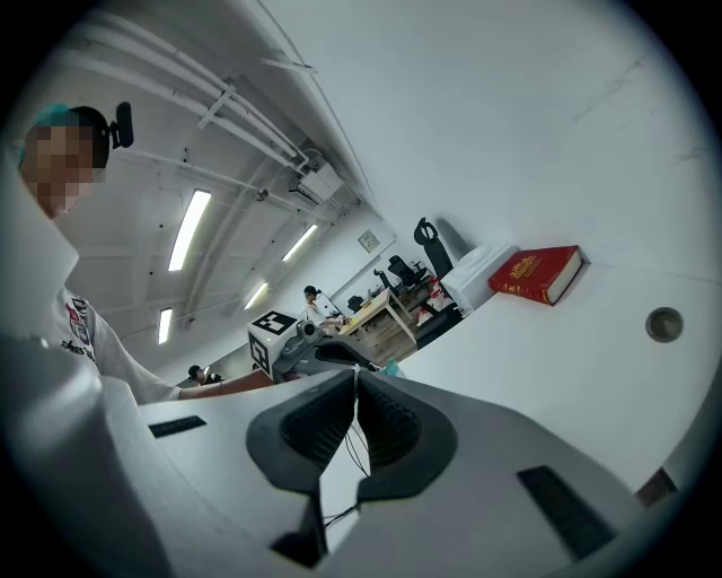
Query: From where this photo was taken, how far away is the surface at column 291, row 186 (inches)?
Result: Approx. 96.1 inches
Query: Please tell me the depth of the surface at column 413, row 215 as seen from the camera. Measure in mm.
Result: Approx. 1615 millimetres
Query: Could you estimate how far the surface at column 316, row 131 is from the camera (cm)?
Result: Approx. 180.0 centimetres
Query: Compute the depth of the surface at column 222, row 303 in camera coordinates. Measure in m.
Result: Approx. 4.313 metres
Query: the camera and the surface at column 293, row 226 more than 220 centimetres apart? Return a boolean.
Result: True
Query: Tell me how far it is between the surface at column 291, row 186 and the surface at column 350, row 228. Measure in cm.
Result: Approx. 252.7 centimetres
